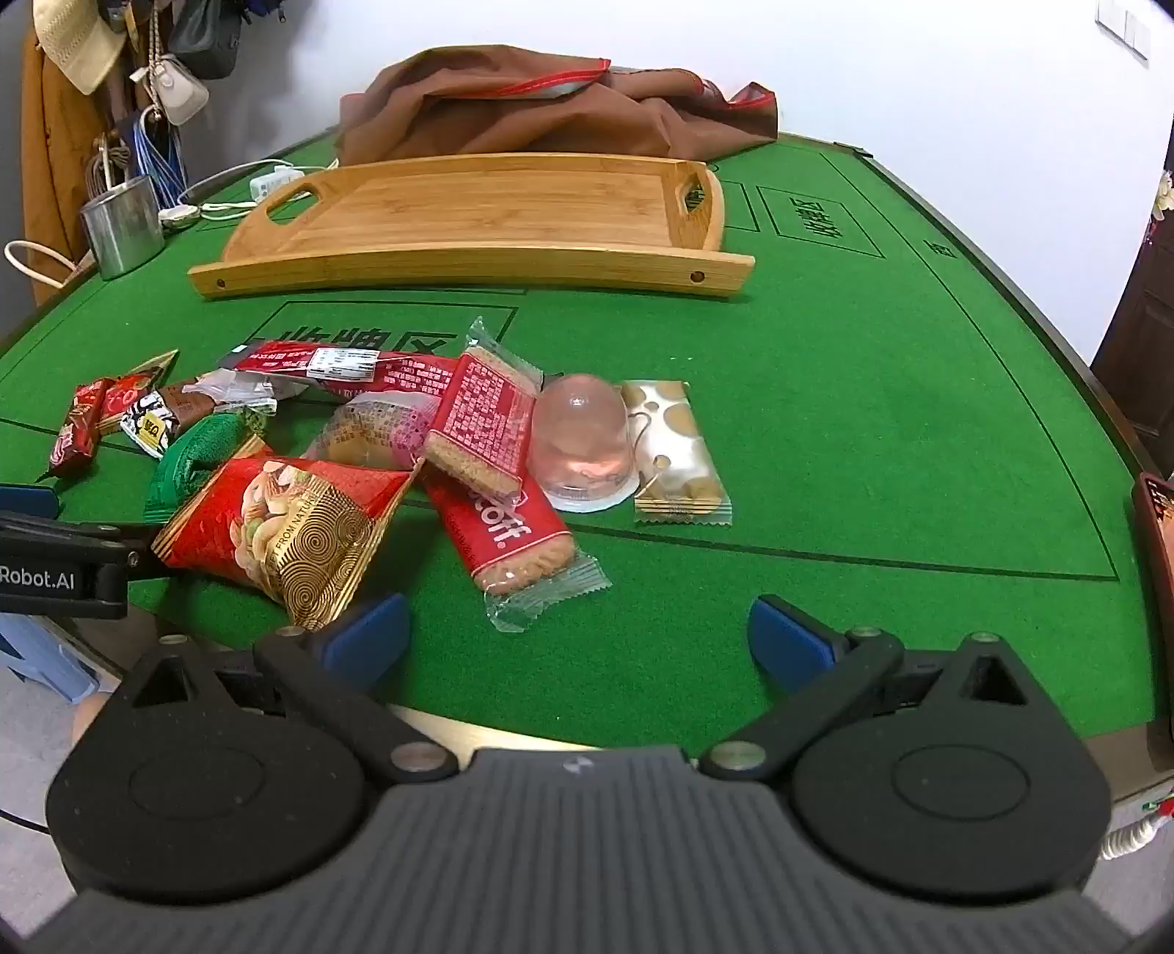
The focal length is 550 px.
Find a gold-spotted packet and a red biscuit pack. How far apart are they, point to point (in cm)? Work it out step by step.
Gold-spotted packet: pixel (682, 488), depth ≈ 18.2 cm
Red biscuit pack: pixel (519, 555), depth ≈ 16.7 cm
Difference in the image plane ≈ 5.7 cm
Depth difference = 18.2 - 16.7 = 1.5 cm
Straight-line distance = √(difference in the image plane² + depth difference²) = √(5.7² + 1.5²) = 5.9 cm
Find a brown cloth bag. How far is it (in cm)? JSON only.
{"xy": [446, 100], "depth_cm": 44.1}
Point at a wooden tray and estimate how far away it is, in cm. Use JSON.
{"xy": [585, 220], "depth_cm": 36.9}
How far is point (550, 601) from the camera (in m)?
0.159
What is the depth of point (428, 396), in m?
0.200
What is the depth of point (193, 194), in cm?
57.6
